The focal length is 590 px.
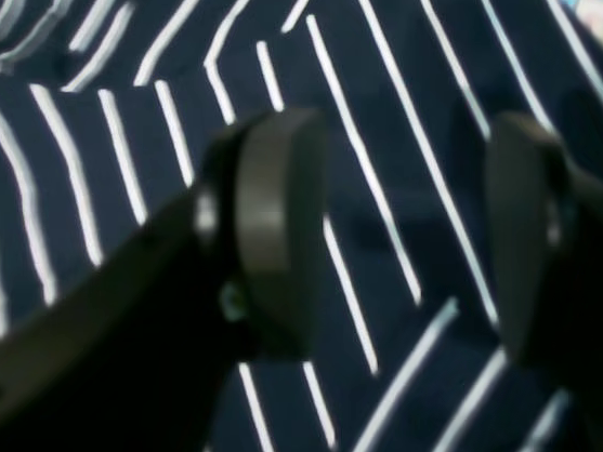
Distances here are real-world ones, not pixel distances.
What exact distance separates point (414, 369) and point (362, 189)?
0.079m

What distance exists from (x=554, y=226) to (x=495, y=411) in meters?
0.169

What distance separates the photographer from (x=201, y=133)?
0.285 metres

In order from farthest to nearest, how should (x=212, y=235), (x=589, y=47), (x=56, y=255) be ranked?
(x=56, y=255) > (x=589, y=47) > (x=212, y=235)

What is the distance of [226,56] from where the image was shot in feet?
0.940

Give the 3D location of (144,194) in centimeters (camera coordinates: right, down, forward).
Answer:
(-7.1, -1.5, 29.0)

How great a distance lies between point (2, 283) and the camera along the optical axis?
1.011 feet

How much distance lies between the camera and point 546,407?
0.225 m

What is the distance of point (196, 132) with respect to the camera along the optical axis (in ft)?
0.937

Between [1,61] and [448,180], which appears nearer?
[448,180]

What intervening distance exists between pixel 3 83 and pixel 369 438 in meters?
0.250

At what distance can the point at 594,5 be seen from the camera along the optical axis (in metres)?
0.236

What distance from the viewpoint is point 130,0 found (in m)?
0.307

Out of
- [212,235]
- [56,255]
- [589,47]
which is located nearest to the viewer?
[212,235]

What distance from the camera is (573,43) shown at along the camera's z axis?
0.236 m

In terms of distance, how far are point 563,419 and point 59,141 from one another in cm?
26.1

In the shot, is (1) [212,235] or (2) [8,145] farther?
(2) [8,145]

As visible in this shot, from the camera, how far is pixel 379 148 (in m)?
0.257

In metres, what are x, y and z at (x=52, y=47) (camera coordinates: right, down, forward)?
(-0.123, -0.091, 0.317)

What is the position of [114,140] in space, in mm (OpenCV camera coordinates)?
(-87, -42, 299)

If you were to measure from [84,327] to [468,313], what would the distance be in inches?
7.54

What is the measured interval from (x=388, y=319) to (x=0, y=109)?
0.728 ft
